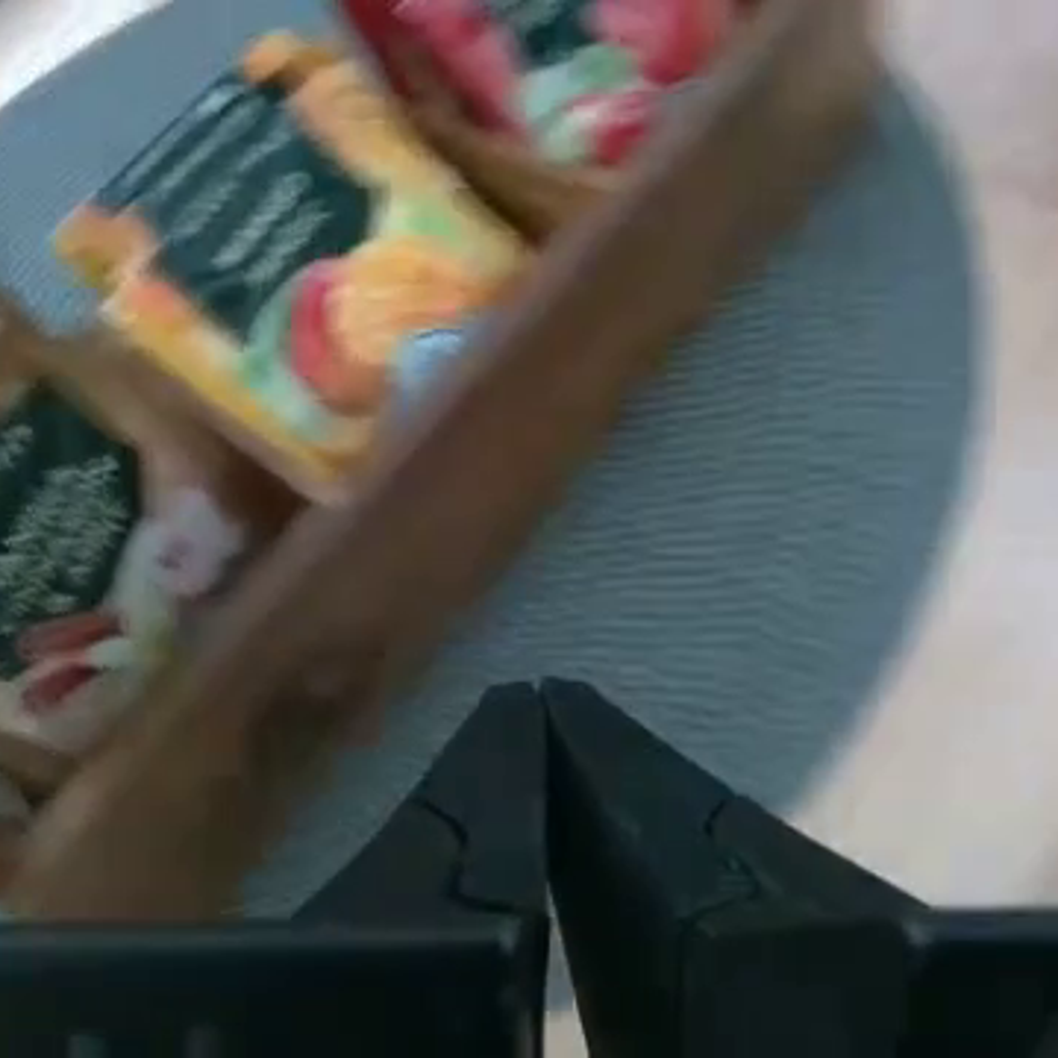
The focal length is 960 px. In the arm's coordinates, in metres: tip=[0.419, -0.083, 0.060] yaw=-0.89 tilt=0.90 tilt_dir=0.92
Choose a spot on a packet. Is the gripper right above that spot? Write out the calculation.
Packet: pixel (292, 251)
Spot straight below the gripper: (609, 832)
Gap right in the picture ≈ -0.047 m
Gap up in the picture ≈ 0.105 m
Picture right, in the arm's axes = (cos(yaw), sin(yaw)) = (cos(-0.89), sin(-0.89)) = (0.629, -0.777)
Picture up, in the arm's axes = (-sin(yaw), cos(yaw)) = (0.777, 0.629)
Move = gap right × picture right + gap up × picture up = -0.047 × (0.629, -0.777) + 0.105 × (0.777, 0.629) = (0.052, 0.103) m
Goal = tip + move = (0.419, -0.083) + (0.052, 0.103) = (0.471, 0.020) m
Length of the move = √(0.052² + 0.103²) = 0.115 m
Lined up (within 0.02 m)? 0.115 ≥ 0.02, so no
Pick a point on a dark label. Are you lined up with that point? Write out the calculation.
Dark label: pixel (245, 195)
Spot straight below the gripper: (609, 832)
Gap right in the picture ≈ -0.056 m
Gap up in the picture ≈ 0.116 m
Picture right, in the arm's axes = (cos(yaw), sin(yaw)) = (cos(-0.89), sin(-0.89)) = (0.629, -0.777)
Picture up, in the arm's axes = (-sin(yaw), cos(yaw)) = (0.777, 0.629)
Move = gap right × picture right + gap up × picture up = -0.056 × (0.629, -0.777) + 0.116 × (0.777, 0.629) = (0.055, 0.116) m
Goal = tip + move = (0.419, -0.083) + (0.055, 0.116) = (0.474, 0.033) m
Length of the move = √(0.055² + 0.116²) = 0.128 m
Lined up (within 0.02 m)? 0.128 ≥ 0.02, so no
